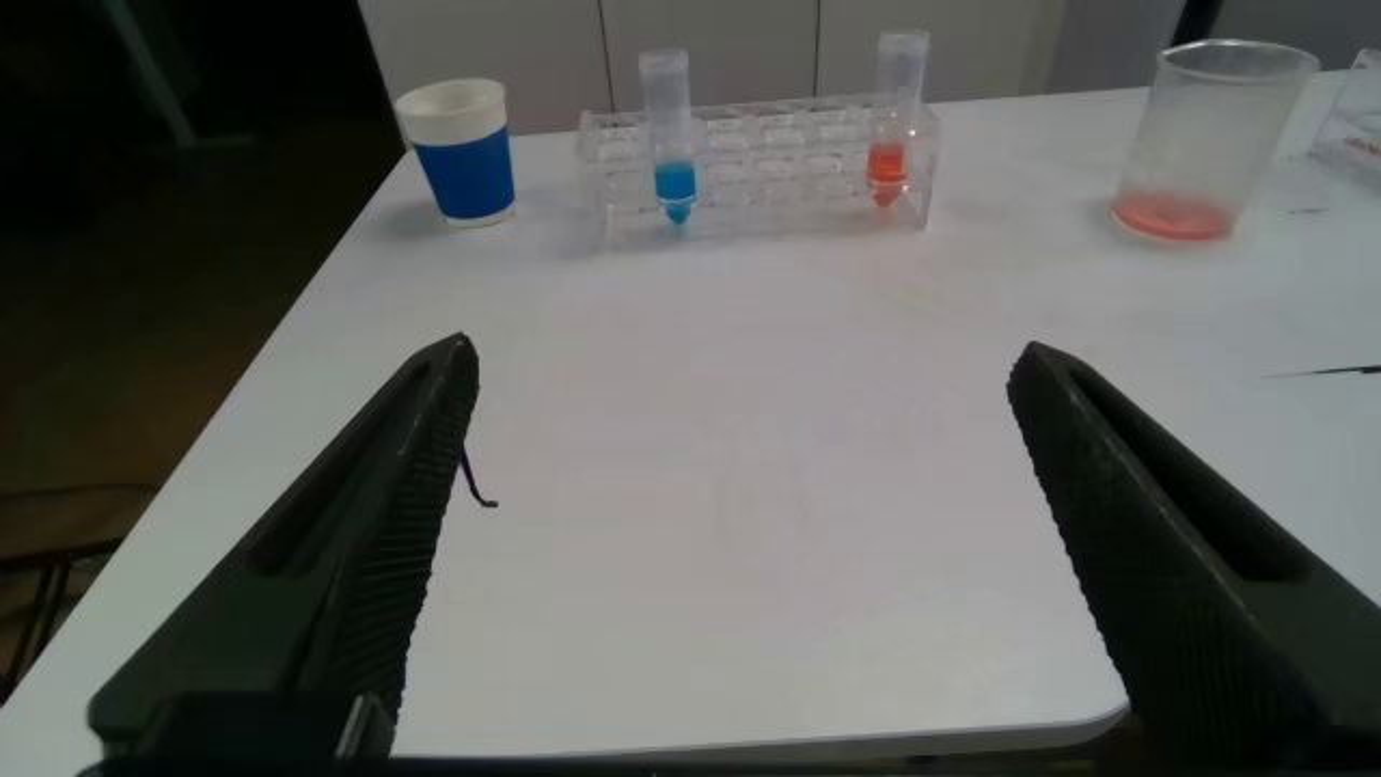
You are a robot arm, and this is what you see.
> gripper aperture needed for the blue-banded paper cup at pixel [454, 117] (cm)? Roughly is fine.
6 centimeters.
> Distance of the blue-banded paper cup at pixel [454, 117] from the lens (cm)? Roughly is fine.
47 centimeters.
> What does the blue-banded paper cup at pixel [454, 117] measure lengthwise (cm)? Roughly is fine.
11 centimeters.
